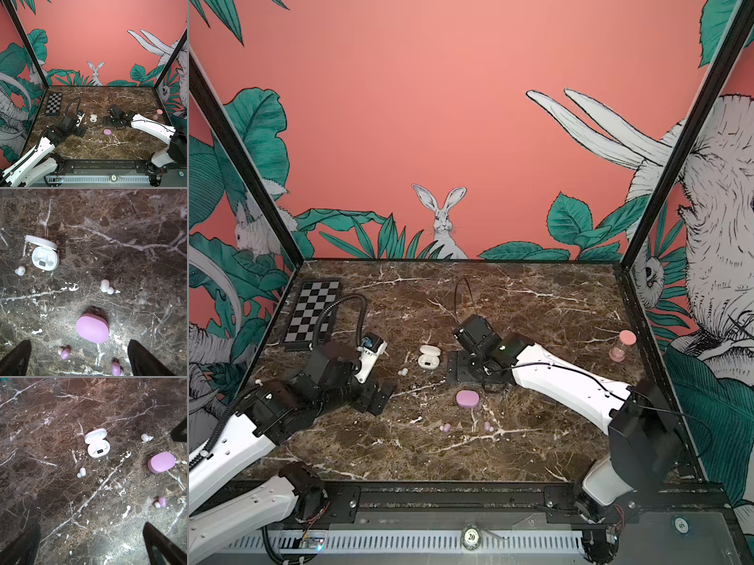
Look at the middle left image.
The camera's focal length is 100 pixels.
if the hand moves 6.4 inches straight ahead, does it still fall short of the lilac case at (91,328)

No.

The lilac case at (91,328): left or right of the hand?

Right.

